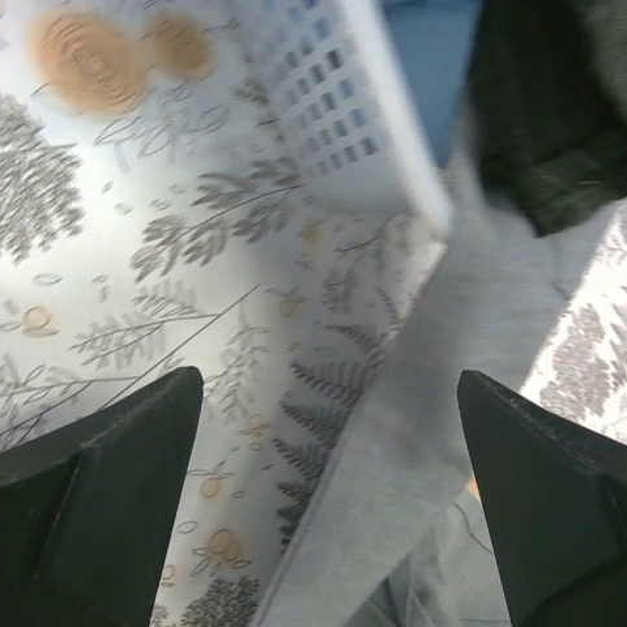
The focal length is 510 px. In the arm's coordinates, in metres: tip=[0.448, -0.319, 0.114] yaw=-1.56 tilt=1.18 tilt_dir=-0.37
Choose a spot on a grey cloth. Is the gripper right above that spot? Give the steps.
Grey cloth: pixel (574, 79)
Where the gripper would land: (191, 385)
Gap right in the image ~ 0.072 m
Gap up in the image ~ 0.106 m
Image right, in the arm's axes = (cos(yaw), sin(yaw)) = (cos(-1.56), sin(-1.56)) = (0.011, -1.000)
Image up, in the arm's axes = (-sin(yaw), cos(yaw)) = (1.000, 0.011)
Move = gap right * image right + gap up * image up = 0.072 * (0.011, -1.000) + 0.106 * (1.000, 0.011) = (0.107, -0.071) m
Goal = tip + move = (0.448, -0.319) + (0.107, -0.071) = (0.555, -0.390) m
Distance to move = sqrt(0.107**2 + (-0.071)**2) = 0.128 m
Lined up (within 0.02 m)? 0.128 >= 0.02, so no
